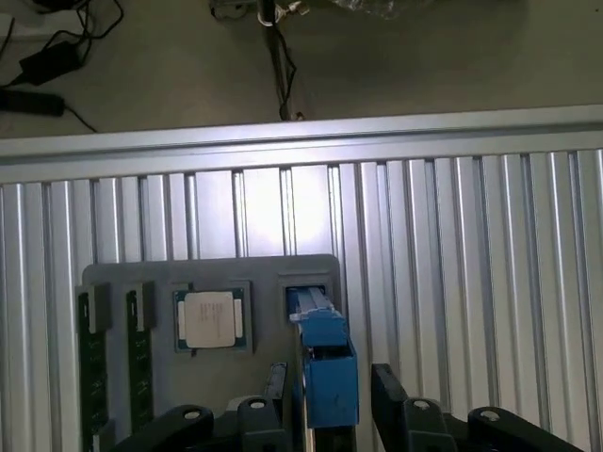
Prompt: Between pixel [59, 207] and pixel [269, 113], how far is it?
A) 0.926 meters
B) 1.535 meters
Response: A)

Prompt: depth from camera for pixel [59, 207]
A) 0.302 meters
B) 0.173 meters
Response: A)

Prompt: Is pixel [67, 26] out past 0.5 meters from the camera?
A) Yes
B) No
Response: A)

Prompt: Distance of pixel [269, 113] from camera < 3 meters?
A) No
B) Yes
Response: B)

Prompt: How far does pixel [463, 348] lie from the point of view of this shot?
A) 0.298 meters
B) 0.562 meters
Response: A)

Prompt: How long would a straight line from pixel [84, 326] to pixel [528, 349] be?
A) 0.342 meters
B) 0.744 meters
C) 3.517 meters
D) 1.617 meters
Response: A)

Prompt: From the camera, how far is pixel [84, 326]?
A) 0.262 meters
B) 0.122 meters
Response: A)

Prompt: Is the camera more than 0.1 meters away from pixel [528, 349]?
A) Yes
B) No
Response: A)

